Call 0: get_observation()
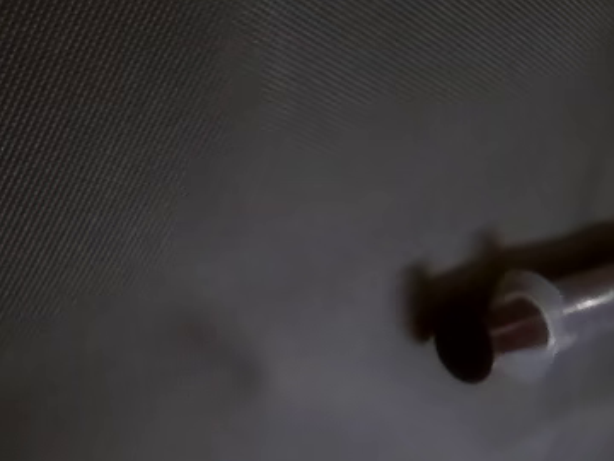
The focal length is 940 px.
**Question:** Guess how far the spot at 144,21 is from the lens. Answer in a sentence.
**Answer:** That's 14.7 centimeters.

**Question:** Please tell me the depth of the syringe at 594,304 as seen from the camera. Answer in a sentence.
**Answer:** The depth is 21.5 centimeters.

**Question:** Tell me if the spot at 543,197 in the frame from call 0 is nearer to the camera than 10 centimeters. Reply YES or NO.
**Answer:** NO

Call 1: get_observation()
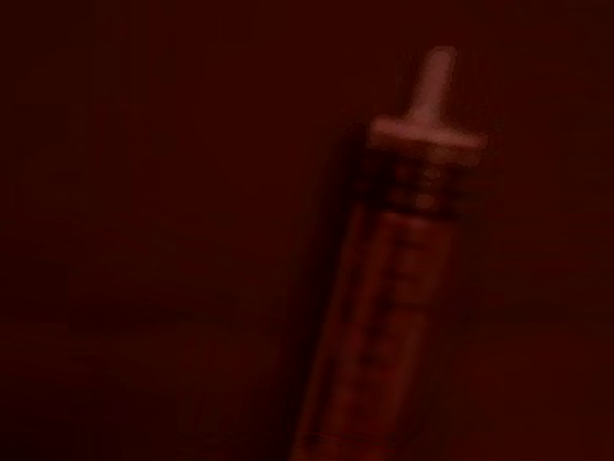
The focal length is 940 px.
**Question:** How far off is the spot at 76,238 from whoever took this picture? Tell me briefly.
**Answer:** 18.0 centimeters or so.

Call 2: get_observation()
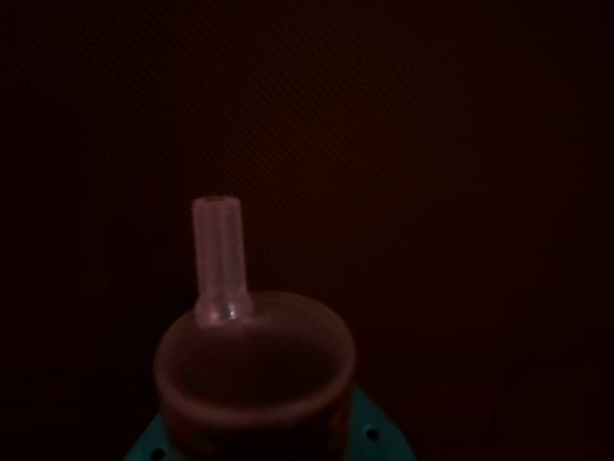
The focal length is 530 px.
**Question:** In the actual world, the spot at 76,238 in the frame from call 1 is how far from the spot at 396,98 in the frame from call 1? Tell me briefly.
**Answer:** 6.8 centimeters

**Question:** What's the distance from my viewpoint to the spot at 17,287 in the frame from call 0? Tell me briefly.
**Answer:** About 16.2 centimeters from the camera.

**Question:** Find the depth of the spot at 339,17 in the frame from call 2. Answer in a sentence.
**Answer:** It's 10.4 centimeters away.

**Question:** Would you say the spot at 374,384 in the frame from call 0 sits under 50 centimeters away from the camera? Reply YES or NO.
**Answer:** YES

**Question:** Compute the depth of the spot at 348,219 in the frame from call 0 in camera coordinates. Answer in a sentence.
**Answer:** Its depth is about 18.7 centimeters.

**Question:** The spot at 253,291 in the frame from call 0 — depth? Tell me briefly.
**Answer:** Around 18.6 centimeters.

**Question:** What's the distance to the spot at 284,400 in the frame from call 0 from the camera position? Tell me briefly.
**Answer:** Roughly 20.5 centimeters.

